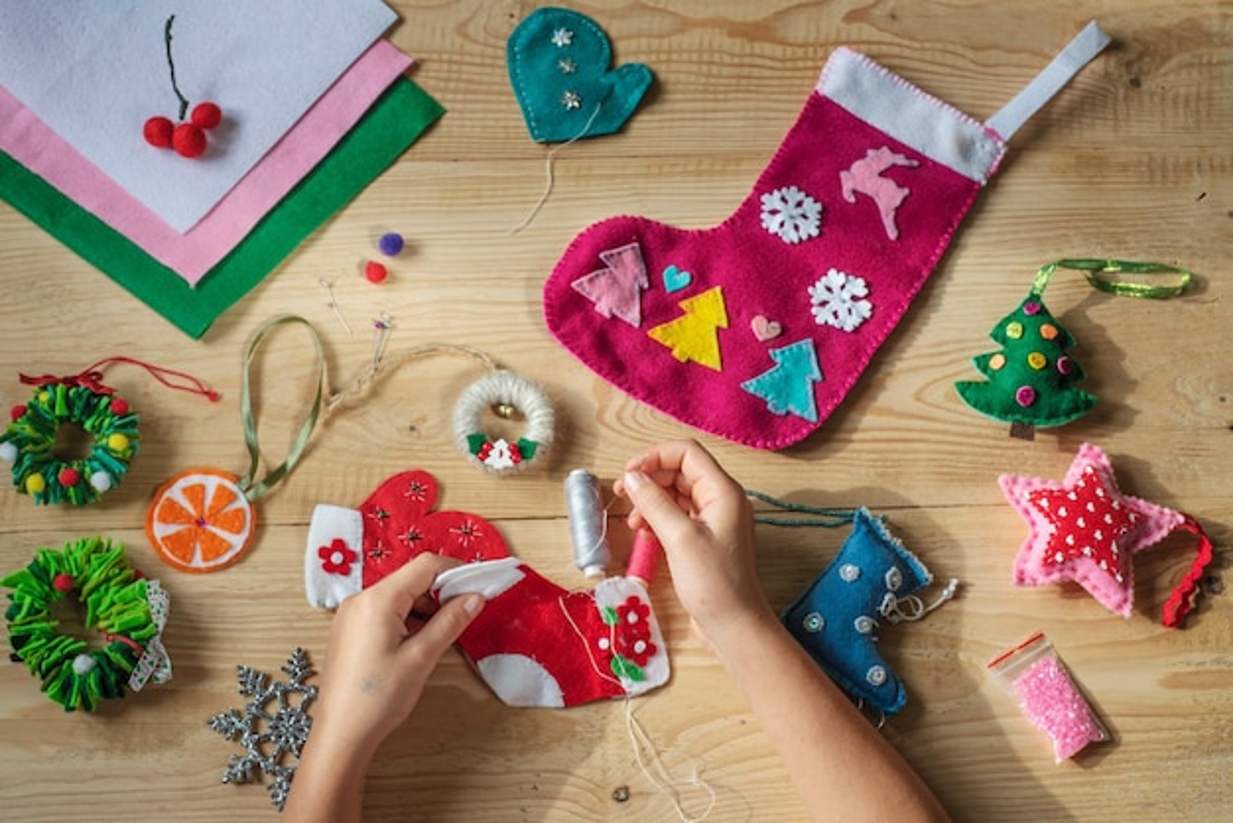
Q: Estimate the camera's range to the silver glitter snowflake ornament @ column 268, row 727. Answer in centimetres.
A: Looks like 85.3 cm.
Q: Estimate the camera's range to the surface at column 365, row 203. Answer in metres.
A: It's about 0.923 m away.
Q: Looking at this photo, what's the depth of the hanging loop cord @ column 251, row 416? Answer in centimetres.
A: The camera is 89.0 cm from the hanging loop cord @ column 251, row 416.
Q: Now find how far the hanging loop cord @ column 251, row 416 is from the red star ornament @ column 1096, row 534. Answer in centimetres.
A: Around 42.2 cm.
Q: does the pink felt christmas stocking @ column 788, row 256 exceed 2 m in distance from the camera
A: no
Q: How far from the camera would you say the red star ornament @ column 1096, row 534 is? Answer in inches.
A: 34.2 in or so.
